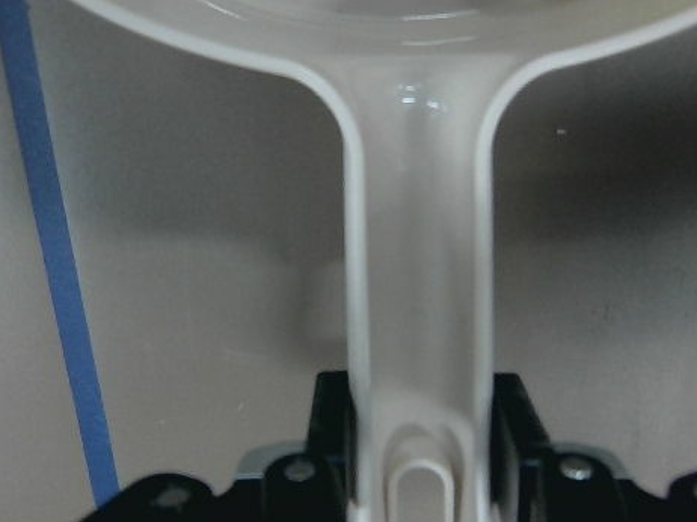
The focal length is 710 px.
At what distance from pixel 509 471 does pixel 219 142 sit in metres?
0.131

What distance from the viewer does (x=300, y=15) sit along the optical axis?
0.636ft

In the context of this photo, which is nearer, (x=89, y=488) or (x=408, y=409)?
(x=408, y=409)

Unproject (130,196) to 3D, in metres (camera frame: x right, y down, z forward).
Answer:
(-0.067, -0.020, 0.219)

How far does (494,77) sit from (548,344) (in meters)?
0.118

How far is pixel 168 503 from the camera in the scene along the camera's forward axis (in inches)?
4.04

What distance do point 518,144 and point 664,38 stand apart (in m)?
0.051

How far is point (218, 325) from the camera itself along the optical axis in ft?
0.765

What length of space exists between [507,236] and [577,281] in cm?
2.8

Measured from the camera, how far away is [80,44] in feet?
0.671

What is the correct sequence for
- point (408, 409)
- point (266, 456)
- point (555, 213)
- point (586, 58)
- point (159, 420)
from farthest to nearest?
point (159, 420) → point (555, 213) → point (408, 409) → point (586, 58) → point (266, 456)

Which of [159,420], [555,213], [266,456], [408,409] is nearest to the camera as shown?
[266,456]

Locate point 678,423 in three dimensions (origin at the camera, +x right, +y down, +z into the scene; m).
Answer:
(0.115, 0.056, 0.244)

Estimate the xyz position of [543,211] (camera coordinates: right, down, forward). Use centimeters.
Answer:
(6.1, -1.5, 21.9)

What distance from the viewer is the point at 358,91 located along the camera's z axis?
15.2 centimetres

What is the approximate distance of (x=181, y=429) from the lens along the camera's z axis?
0.246 metres

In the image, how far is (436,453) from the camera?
0.157 metres

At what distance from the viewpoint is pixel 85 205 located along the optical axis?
22.0cm

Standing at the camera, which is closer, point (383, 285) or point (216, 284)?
point (383, 285)

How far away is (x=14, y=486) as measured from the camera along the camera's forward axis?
25.5 cm

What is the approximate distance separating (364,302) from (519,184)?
87mm

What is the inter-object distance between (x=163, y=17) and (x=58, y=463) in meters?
0.169

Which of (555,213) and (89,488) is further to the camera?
(89,488)
